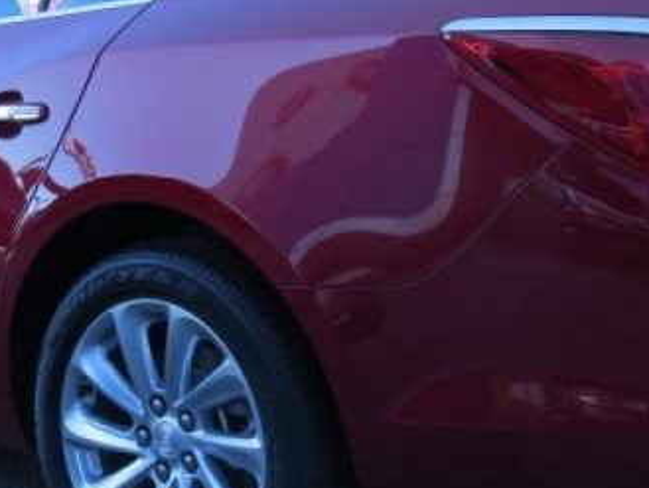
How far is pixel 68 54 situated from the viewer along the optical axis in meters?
2.35

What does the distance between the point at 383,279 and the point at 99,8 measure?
969mm

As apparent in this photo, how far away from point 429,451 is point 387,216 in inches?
15.7

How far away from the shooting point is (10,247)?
238cm

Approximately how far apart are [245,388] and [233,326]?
0.40 ft

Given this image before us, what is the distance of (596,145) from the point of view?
5.69ft

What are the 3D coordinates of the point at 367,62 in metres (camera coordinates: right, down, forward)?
(0.07, -0.31, 1.91)

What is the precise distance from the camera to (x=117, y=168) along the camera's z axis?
2.17m

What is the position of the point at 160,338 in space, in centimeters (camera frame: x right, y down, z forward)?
(-33, 19, 224)

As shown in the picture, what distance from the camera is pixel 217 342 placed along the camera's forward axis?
2096 millimetres

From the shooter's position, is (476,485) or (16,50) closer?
(476,485)

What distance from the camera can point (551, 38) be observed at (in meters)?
1.78

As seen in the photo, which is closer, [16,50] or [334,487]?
[334,487]

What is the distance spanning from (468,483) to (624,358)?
1.16 ft

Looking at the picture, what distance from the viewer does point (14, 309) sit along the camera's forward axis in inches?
94.9

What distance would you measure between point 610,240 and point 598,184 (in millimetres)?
86

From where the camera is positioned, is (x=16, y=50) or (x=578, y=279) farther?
(x=16, y=50)

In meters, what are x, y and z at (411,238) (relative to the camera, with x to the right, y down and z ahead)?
(0.14, -0.01, 1.85)

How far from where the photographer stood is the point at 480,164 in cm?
179

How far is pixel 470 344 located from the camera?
1834 millimetres

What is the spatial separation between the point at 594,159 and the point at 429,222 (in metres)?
0.28
